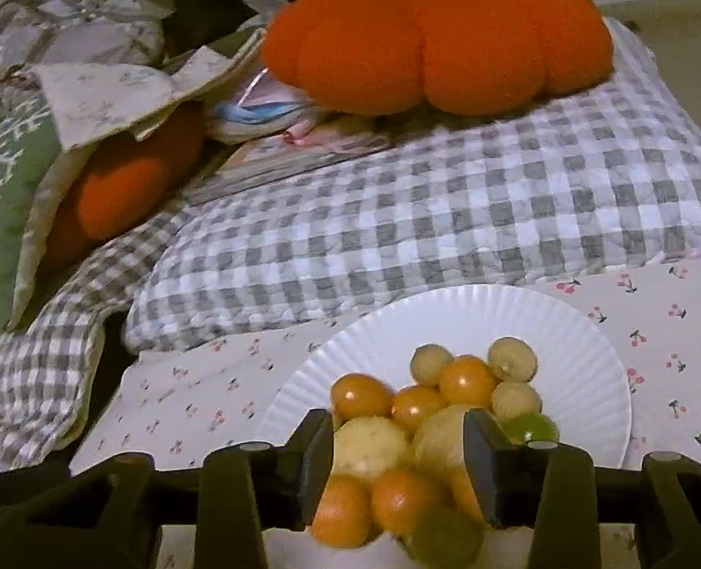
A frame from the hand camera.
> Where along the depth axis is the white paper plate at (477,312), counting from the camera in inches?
13.4 inches
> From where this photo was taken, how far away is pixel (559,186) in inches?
15.0 inches
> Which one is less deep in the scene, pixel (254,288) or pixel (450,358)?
pixel (450,358)
